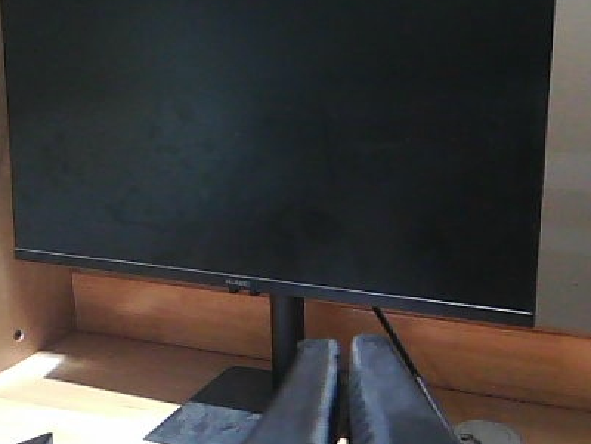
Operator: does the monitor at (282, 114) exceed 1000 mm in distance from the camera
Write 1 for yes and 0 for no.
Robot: 0
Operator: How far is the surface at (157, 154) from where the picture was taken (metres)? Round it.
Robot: Depth: 0.69 m.
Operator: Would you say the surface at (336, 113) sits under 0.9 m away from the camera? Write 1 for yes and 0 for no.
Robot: 1
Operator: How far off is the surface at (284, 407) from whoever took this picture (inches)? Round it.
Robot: The camera is 4 in from the surface at (284, 407).
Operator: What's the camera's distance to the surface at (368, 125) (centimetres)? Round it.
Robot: 60 cm or so.
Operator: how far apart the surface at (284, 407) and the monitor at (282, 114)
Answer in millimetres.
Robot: Approximately 548 mm.
